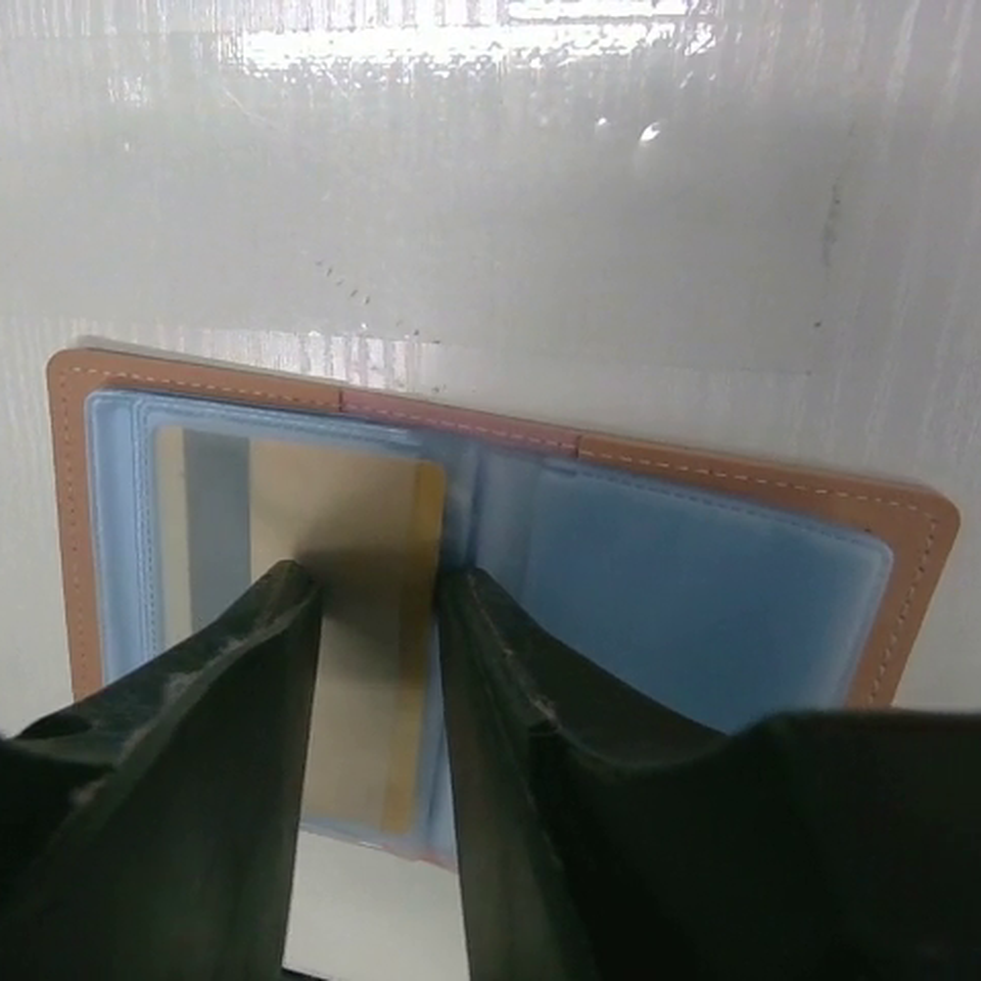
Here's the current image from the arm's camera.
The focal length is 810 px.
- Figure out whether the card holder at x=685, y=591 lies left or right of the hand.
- Hmm, right.
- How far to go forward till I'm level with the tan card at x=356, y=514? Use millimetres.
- Roughly 9 millimetres.
